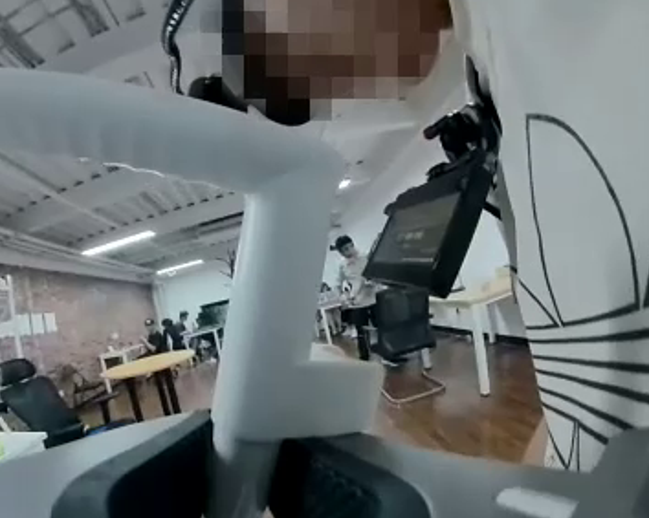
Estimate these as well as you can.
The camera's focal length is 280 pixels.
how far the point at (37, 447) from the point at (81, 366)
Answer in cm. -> 372.3 cm.
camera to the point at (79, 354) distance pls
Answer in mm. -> 3031 mm.
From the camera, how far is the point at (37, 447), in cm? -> 53.3 cm.
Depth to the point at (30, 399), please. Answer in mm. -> 957 mm.
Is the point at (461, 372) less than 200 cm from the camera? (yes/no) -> No.
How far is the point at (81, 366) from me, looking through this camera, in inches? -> 117.3 in.
